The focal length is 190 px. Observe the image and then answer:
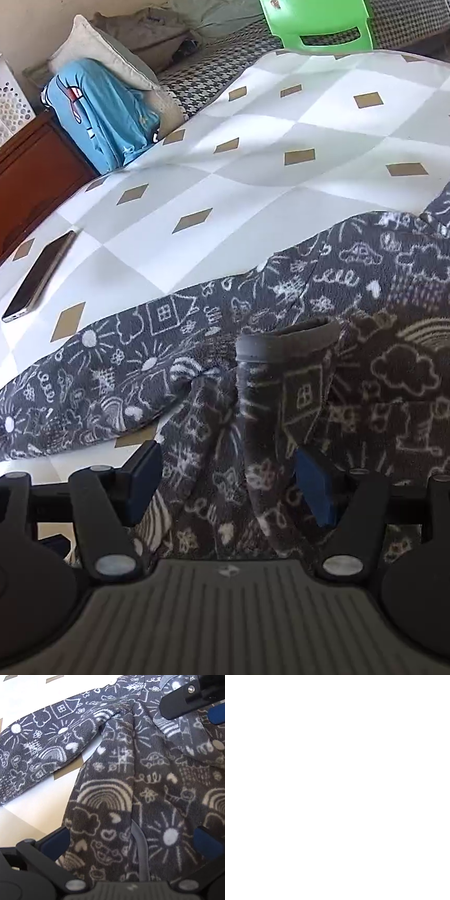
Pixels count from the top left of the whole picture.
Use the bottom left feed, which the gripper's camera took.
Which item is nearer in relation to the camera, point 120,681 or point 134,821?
point 134,821

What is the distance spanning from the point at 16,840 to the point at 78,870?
0.087 meters

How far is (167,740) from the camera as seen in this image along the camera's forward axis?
215mm

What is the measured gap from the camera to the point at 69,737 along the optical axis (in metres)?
0.222

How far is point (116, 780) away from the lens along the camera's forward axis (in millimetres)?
195

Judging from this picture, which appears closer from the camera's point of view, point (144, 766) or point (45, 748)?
point (144, 766)

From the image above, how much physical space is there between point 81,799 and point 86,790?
11mm

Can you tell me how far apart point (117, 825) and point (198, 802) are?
7.9 cm

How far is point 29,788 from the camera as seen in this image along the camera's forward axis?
0.228 meters

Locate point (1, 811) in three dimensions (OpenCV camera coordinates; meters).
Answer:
(-0.145, 0.031, 0.216)

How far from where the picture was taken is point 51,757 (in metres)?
0.220

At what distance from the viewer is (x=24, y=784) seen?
215 mm

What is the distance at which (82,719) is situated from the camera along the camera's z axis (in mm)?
237

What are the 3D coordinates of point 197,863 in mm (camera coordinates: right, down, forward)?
(70, 64, 139)

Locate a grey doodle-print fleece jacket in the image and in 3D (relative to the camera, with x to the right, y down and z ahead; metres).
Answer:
[153,774], at (0.043, -0.014, 0.195)

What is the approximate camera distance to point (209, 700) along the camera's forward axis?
0.292 feet

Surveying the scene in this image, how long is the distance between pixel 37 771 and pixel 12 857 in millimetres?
148

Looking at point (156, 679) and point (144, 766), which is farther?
point (156, 679)
